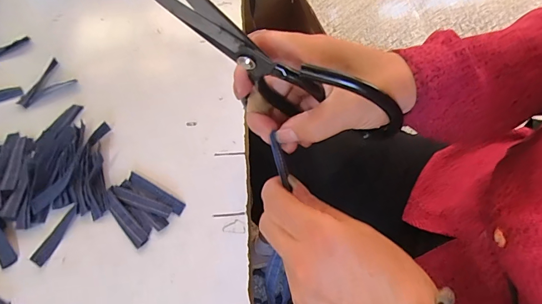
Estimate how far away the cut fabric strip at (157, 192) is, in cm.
30.9
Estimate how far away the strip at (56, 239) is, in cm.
29.6
